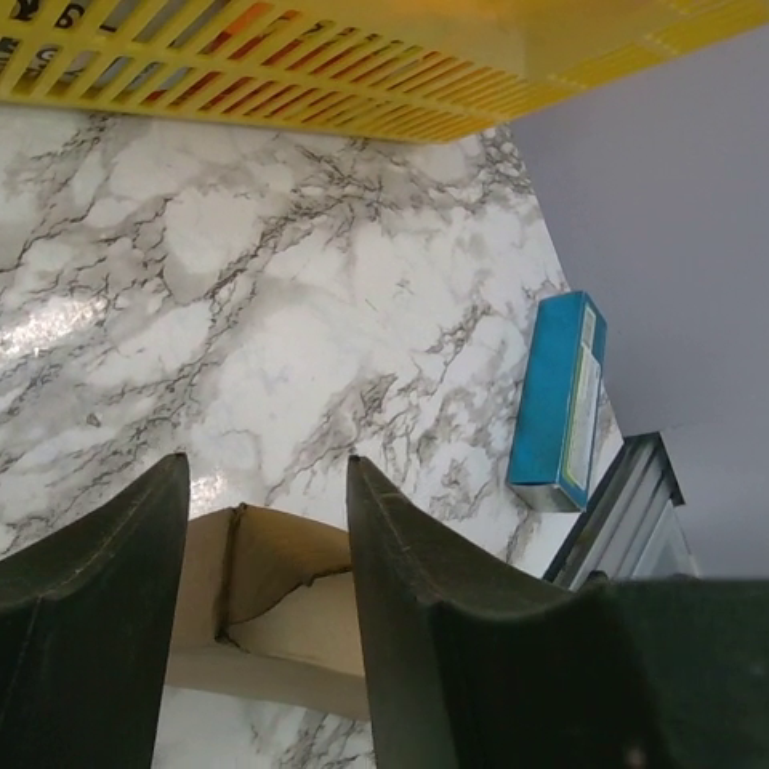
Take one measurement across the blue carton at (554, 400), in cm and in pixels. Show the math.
True size ~ 6.0 cm
Endpoints: (521, 396), (596, 405)
Size in pixels = sqrt((596 - 521)**2 + (405 - 396)**2) = 76 px
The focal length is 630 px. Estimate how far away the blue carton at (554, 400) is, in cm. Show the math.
Depth = focal length * true size / size in pixels = 630 * 6.0 / 76 = 49.7 cm
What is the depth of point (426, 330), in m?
0.44
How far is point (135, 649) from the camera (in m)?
0.10
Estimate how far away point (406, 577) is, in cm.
7.9
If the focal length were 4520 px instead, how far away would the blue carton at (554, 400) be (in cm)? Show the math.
Depth = focal length * true size / size in pixels = 4520 * 6.0 / 76 = 356.8 cm
